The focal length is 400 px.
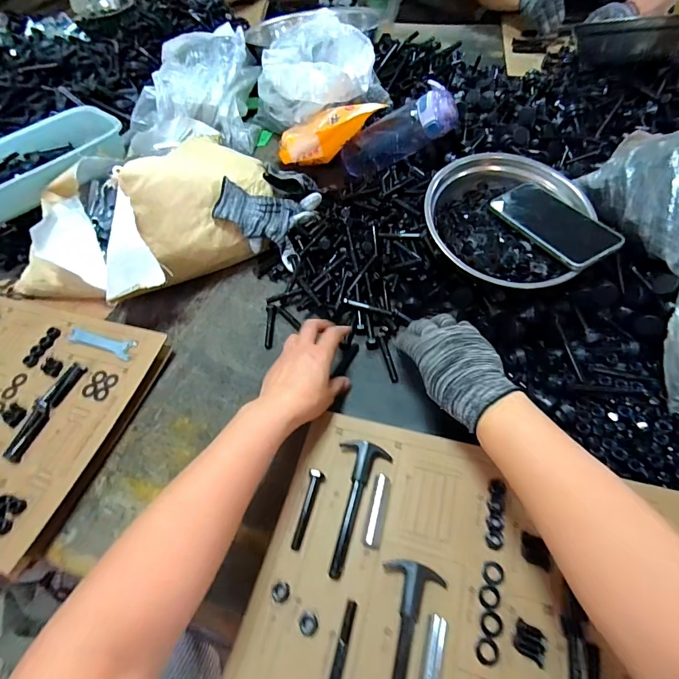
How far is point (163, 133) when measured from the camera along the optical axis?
79.4cm

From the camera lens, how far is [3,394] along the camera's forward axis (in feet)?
1.726

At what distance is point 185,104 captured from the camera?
81.0 centimetres

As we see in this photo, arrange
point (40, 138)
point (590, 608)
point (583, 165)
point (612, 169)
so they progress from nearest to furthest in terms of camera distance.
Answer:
point (590, 608) → point (612, 169) → point (583, 165) → point (40, 138)

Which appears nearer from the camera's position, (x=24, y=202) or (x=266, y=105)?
(x=24, y=202)

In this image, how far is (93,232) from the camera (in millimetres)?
642

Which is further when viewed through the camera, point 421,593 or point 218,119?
point 218,119

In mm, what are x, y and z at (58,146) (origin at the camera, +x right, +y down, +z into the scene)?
(-571, -390, 814)

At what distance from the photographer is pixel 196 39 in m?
0.844

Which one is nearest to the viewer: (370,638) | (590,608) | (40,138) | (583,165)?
(590,608)

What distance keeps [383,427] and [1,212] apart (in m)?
0.759

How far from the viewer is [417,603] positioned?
1.147 ft

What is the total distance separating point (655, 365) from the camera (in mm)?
476

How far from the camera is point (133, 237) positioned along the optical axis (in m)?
0.522

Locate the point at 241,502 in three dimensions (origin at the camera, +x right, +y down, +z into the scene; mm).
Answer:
(-82, 137, 329)

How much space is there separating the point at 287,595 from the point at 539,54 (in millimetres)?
1282

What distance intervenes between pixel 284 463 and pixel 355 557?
135 mm

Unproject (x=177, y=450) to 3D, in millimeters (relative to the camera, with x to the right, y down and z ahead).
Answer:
(-198, 136, 481)

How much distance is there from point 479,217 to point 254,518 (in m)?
0.480

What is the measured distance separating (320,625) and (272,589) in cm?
5.4

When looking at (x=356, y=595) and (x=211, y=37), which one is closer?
(x=356, y=595)

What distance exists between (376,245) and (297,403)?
0.303 metres

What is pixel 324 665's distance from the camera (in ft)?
1.081
